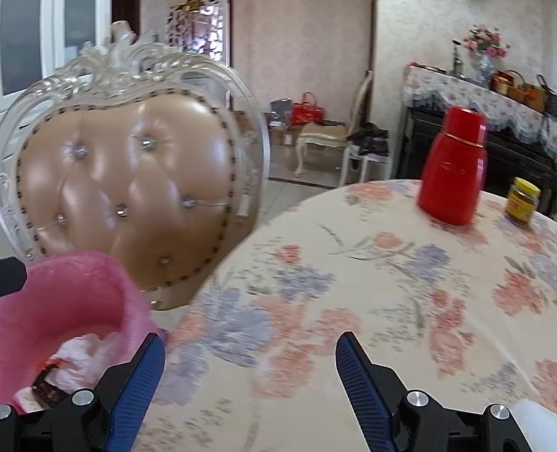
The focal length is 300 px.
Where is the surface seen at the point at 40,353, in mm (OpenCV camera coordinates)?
(-338, 172, 300)

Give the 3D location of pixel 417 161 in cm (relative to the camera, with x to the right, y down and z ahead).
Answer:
(105.8, -51.3, 209.2)

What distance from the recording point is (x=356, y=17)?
3035 millimetres

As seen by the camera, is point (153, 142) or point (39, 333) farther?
point (153, 142)

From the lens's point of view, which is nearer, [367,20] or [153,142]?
[153,142]

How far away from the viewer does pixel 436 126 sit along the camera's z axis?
6.244 ft

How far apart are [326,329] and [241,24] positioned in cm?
430.1

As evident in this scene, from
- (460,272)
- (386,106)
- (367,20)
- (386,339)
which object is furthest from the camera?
(367,20)

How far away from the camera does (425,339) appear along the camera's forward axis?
293mm

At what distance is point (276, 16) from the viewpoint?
3293 mm

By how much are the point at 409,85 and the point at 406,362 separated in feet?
7.39

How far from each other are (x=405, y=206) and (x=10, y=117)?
804 mm

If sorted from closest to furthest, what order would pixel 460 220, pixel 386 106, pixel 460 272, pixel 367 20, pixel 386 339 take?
pixel 386 339
pixel 460 272
pixel 460 220
pixel 386 106
pixel 367 20

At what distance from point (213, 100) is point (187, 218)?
0.729 ft

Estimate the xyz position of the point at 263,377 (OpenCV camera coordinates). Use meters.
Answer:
(-0.012, 0.135, 0.245)

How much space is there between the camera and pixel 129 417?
2.65 inches

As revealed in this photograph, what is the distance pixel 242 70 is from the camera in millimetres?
3754

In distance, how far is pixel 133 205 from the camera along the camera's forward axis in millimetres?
478

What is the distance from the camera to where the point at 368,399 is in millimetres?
79

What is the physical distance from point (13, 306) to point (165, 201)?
306 millimetres

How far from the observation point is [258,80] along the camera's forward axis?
12.392 ft

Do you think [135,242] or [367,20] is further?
[367,20]

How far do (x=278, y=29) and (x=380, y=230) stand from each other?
3901 millimetres
